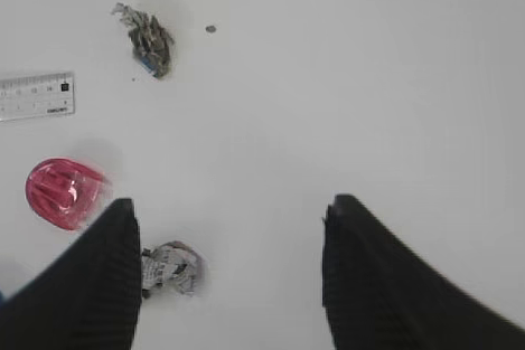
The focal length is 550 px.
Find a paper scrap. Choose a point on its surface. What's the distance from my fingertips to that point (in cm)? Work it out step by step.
Where the fingertips would meet: pixel (229, 212), depth ≈ 12.1 cm
Paper scrap: pixel (171, 267), depth ≈ 29.0 cm
Ahead = object depth − fingertip depth = 29.0 − 12.1 = 16.9 cm
Right of the fingertips ≈ -3.2 cm
Down from the fingertips ≈ 6.4 cm
Total distance = √(ahead² + right² + down²) = √(16.9² + (-3.2)² + 6.4²) = 18.4 cm
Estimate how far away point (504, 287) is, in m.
0.288
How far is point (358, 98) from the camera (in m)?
0.328
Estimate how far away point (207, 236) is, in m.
0.321
